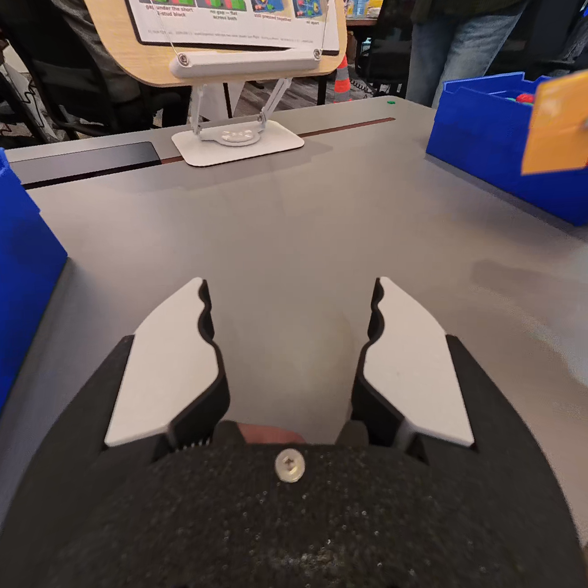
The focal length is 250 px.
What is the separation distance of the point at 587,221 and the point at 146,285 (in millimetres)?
530

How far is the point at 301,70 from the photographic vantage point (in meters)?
0.369

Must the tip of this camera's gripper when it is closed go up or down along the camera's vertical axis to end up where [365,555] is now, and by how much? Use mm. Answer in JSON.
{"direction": "down", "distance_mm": 50}

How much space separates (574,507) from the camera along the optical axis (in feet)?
0.470

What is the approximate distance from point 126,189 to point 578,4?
9.203 ft

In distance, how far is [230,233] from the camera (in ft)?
0.984

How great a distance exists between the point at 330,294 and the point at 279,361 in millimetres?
85

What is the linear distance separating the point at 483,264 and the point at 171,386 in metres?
0.325

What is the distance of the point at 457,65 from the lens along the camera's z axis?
1033mm

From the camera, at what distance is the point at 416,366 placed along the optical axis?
0.075 m

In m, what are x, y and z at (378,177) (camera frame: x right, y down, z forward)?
(0.136, -0.189, 0.399)

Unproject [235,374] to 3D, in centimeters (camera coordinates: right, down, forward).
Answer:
(-4.5, 6.2, 19.0)

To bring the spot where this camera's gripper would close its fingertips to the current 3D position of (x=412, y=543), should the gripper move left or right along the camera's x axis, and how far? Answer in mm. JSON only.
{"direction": "right", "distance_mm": 20}

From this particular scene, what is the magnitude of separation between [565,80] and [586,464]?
26.5cm

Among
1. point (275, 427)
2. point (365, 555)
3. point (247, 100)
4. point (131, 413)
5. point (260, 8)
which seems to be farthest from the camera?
point (247, 100)

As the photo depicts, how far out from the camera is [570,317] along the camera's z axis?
23.0 cm

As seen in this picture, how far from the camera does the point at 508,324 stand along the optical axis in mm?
224

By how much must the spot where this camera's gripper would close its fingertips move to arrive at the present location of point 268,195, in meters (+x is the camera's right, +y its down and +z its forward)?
(-0.036, -0.133, 0.214)

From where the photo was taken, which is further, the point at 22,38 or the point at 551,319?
the point at 22,38

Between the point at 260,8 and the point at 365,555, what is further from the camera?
the point at 260,8

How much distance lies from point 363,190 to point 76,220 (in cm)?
39.0

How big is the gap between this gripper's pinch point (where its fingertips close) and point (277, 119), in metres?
0.583

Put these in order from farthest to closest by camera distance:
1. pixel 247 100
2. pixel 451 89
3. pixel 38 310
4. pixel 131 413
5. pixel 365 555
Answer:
1. pixel 247 100
2. pixel 451 89
3. pixel 38 310
4. pixel 131 413
5. pixel 365 555

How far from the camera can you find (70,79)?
1.139m

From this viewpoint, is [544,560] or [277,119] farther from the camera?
[277,119]

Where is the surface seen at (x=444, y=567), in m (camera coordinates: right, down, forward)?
(0.023, 0.042, 0.038)

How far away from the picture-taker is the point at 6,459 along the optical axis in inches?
6.01
